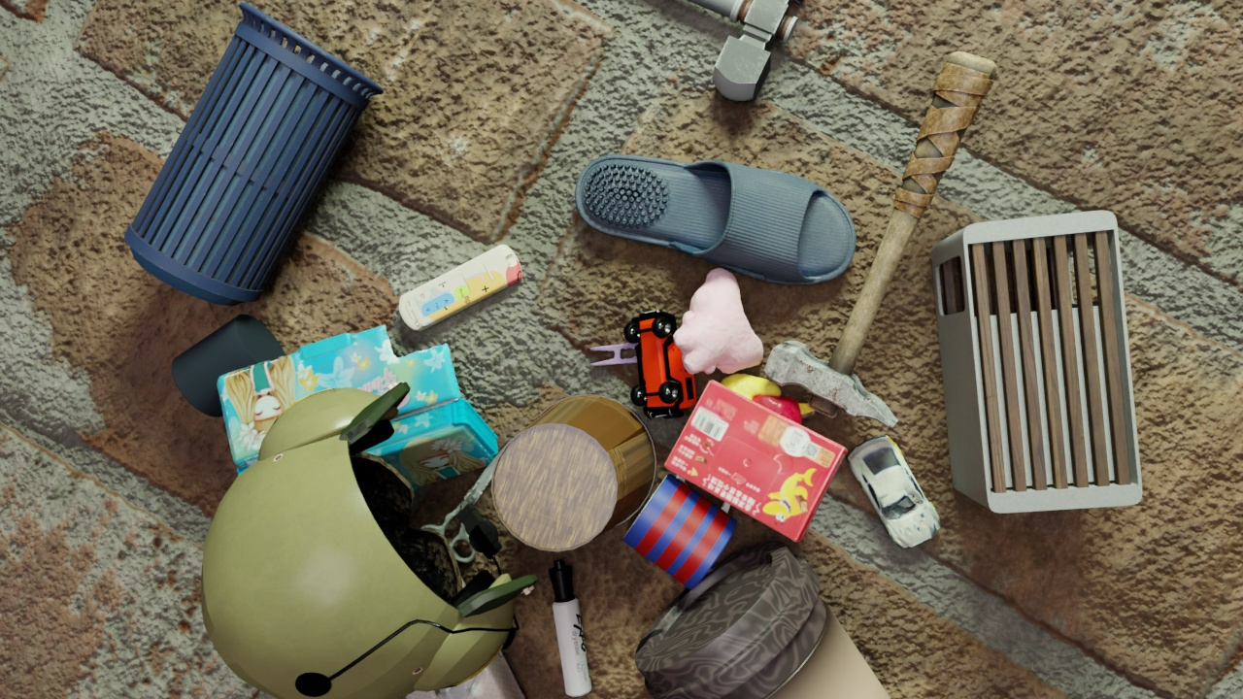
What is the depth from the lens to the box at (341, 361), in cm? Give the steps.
Opposite edges: (233, 463), (470, 403)
Physical size across the view: about 22.5 cm
Size in pixels = sqrt((470 - 233)^2 + (463 - 403)^2) = 244 px
Focal length: about 890 px
Distance = focal length * physical size / size in pixels = 890 * 22.5 / 244 = 82.1 cm
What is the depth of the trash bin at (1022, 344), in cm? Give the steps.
Opposite edges: (1026, 216), (1053, 510)
Physical size across the view: about 24.8 cm
Size in pixels = sqrt((1053 - 1026)^2 + (510 - 216)^2) = 295 px
Distance = focal length * physical size / size in pixels = 890 * 24.8 / 295 = 74.8 cm
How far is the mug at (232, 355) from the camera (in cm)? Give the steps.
Opposite edges: (185, 399), (262, 322)
Physical size across the view: about 10.6 cm
Size in pixels = sqrt((262 - 185)^2 + (399 - 322)^2) = 109 px
Distance = focal length * physical size / size in pixels = 890 * 10.6 / 109 = 86.6 cm
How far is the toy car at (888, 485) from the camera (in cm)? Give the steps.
Opposite edges: (864, 441), (925, 542)
Physical size across the view: about 10.6 cm
Size in pixels = sqrt((925 - 864)^2 + (542 - 441)^2) = 118 px
Distance = focal length * physical size / size in pixels = 890 * 10.6 / 118 = 79.9 cm
